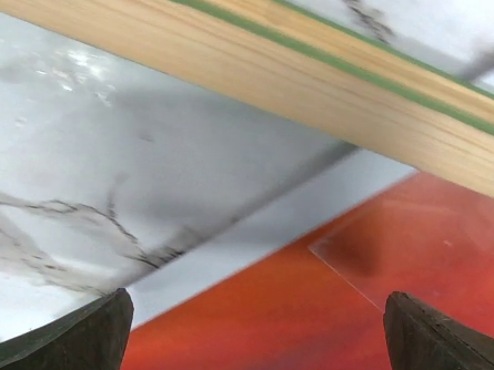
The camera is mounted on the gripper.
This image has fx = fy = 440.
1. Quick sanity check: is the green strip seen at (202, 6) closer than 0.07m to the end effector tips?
no
